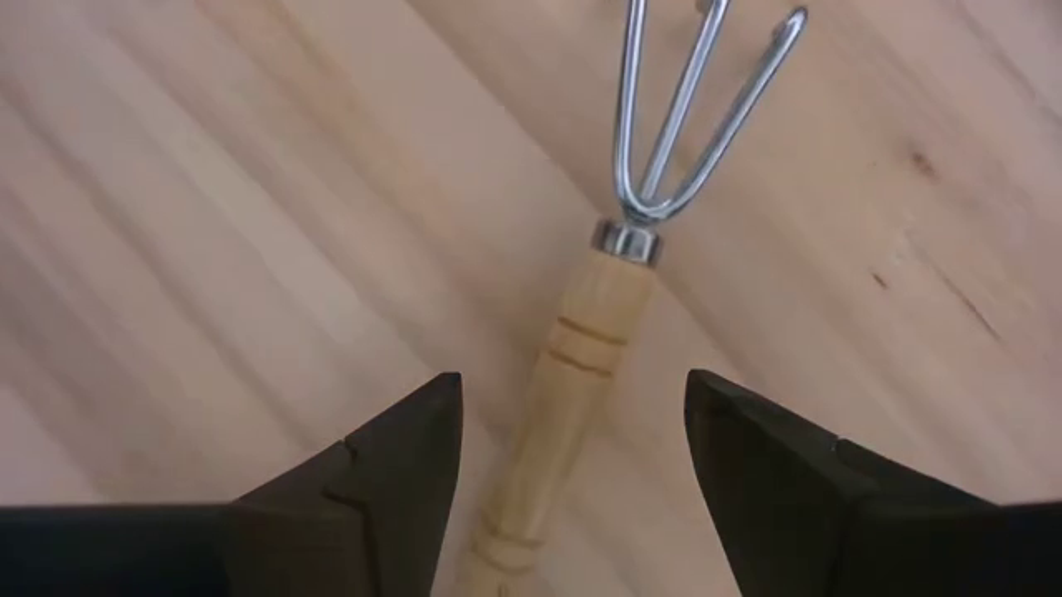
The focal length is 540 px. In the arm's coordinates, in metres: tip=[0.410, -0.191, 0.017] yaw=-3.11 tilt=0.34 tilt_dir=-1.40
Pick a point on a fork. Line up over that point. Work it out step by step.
Fork: at (583, 334)
Spot straight below the gripper: (576, 389)
Error right in the picture: about 0.001 m
Error up in the picture: about 0.011 m
Picture right, in the arm's axes = (cos(yaw), sin(yaw)) = (cos(-3.11), sin(-3.11)) = (-1.000, -0.032)
Picture up, in the arm's axes = (-sin(yaw), cos(yaw)) = (0.032, -1.000)
Move = error right * picture right + error up * picture up = 0.001 * (-1.000, -0.032) + 0.011 * (0.032, -1.000) = (-0.001, -0.011) m
Goal = tip + move = (0.410, -0.191) + (-0.001, -0.011) = (0.409, -0.202) m
Length of the move = sqrt((-0.001)^2 + (-0.011)^2) = 0.011 m
Lined up to begin with (within 0.02 m)? 0.011 < 0.02, so yes
